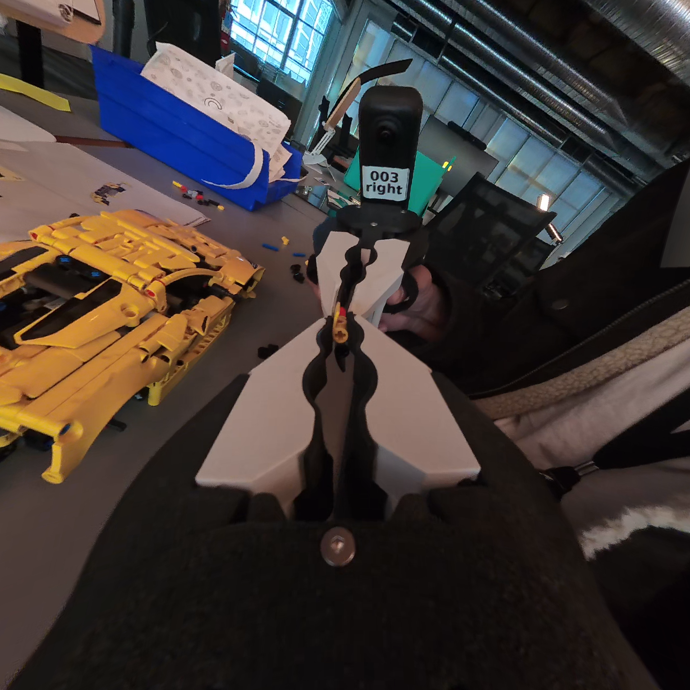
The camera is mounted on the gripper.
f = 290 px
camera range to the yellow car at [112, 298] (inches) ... 6
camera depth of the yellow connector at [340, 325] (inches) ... 5
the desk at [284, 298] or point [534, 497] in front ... point [534, 497]
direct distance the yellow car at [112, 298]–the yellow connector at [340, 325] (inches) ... 5
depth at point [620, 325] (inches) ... 9
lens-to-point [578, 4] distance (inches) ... 129
